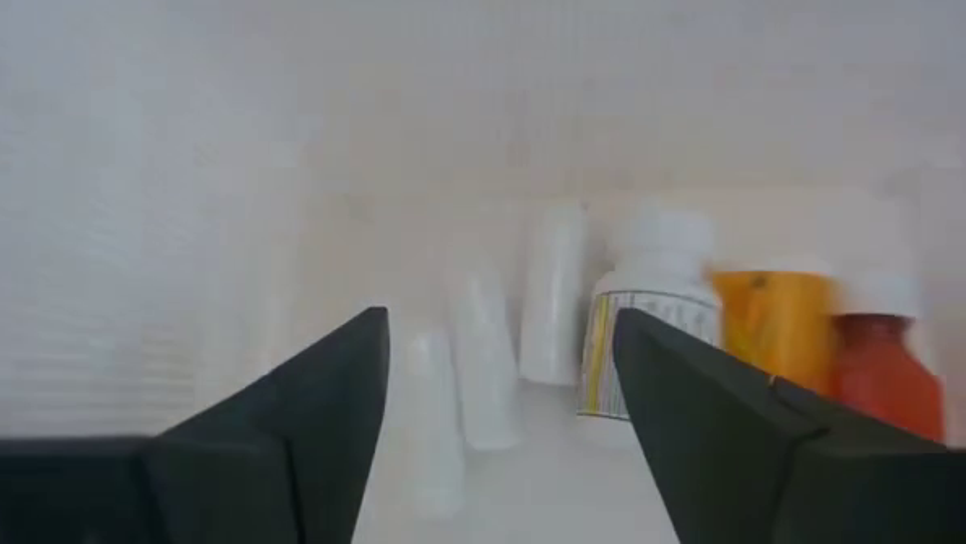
Operator: sideways offset the red bottle at 885,372 vs gripper
Measure in centimeters.
Robot: With respect to the gripper tips, the lateral displacement of the red bottle at 885,372 is 15.4 centimetres right.
Operator: sideways offset the orange bottle at 771,325 vs gripper
Measure in centimeters.
Robot: With respect to the gripper tips, the lateral displacement of the orange bottle at 771,325 is 12.0 centimetres right.
Operator: How far in front of the tool tip does the red bottle at 885,372 sit along the gripper's pointing direction, ignoring sideways offset (centimeters)?
Robot: To be level with the red bottle at 885,372, the gripper must still advance 7.3 centimetres.
